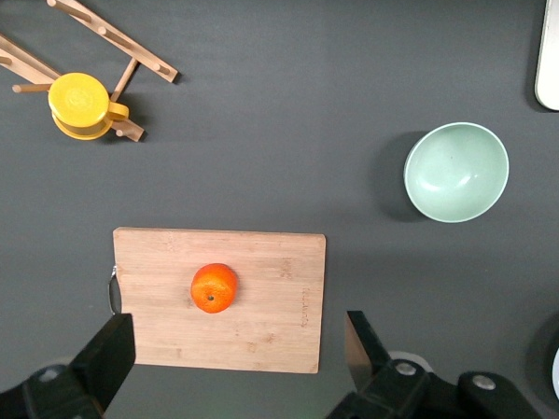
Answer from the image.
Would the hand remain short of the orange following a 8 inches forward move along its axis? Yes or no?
Yes
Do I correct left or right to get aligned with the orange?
left
